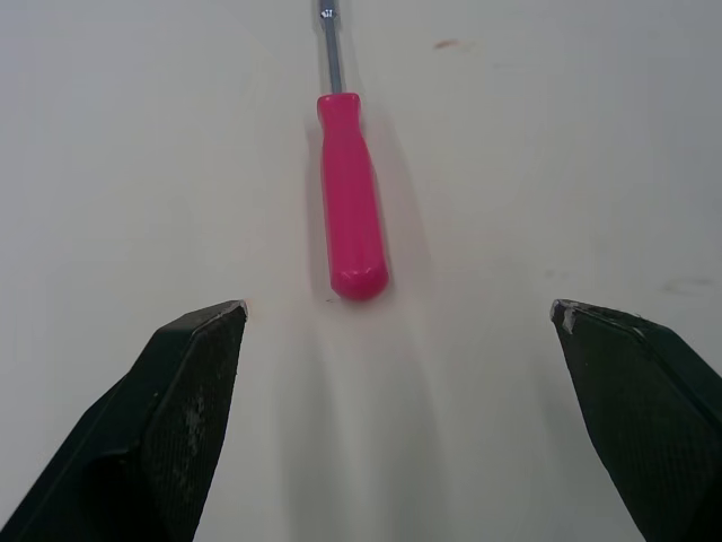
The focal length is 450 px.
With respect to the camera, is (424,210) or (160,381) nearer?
(160,381)

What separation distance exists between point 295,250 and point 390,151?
0.056 meters

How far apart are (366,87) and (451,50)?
0.044 metres

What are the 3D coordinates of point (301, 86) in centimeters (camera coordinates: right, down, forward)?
(-2.8, -8.0, 19.3)

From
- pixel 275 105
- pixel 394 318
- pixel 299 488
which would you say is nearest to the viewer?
pixel 299 488

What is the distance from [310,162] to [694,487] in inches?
6.04

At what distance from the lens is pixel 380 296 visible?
157mm

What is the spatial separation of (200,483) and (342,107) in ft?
0.447

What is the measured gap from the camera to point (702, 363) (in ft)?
0.218

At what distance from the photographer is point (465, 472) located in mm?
133

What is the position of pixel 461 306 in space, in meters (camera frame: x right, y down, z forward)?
(0.033, 0.012, 0.155)

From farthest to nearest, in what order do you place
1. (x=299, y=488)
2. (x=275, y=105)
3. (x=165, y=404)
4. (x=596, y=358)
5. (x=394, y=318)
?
(x=275, y=105) > (x=394, y=318) > (x=299, y=488) > (x=596, y=358) > (x=165, y=404)

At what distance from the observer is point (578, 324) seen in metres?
0.091

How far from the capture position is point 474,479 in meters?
0.132

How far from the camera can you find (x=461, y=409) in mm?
141

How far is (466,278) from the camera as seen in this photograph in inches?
6.25

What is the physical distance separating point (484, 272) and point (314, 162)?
0.258ft

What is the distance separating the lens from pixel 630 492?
0.244 ft

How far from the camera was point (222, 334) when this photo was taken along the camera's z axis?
8.4 cm

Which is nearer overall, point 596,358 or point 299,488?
point 596,358

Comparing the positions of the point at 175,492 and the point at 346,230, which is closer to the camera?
the point at 175,492

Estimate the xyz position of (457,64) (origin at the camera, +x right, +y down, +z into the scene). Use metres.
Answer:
(0.040, -0.091, 0.196)

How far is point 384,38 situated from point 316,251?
109 millimetres
